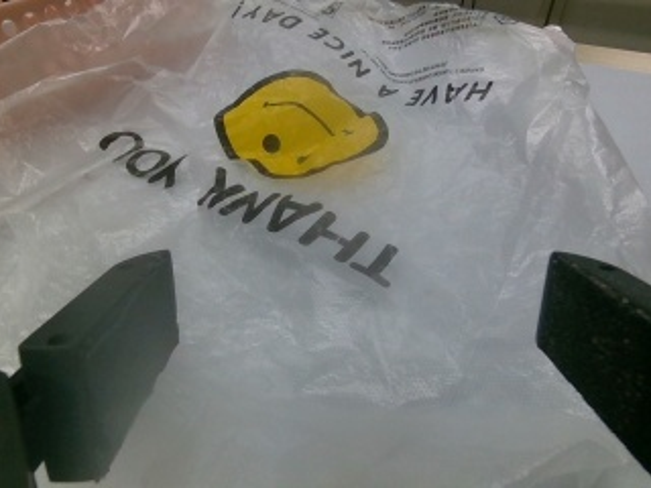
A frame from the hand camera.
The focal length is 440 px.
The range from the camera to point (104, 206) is 250mm.
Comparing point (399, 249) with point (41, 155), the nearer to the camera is point (399, 249).
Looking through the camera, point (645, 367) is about 68mm away.
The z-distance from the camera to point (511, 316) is 186mm.
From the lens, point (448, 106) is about 286mm away.
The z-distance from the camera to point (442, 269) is 201mm.
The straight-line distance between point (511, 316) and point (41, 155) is 295mm.
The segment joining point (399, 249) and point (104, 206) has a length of 168mm.
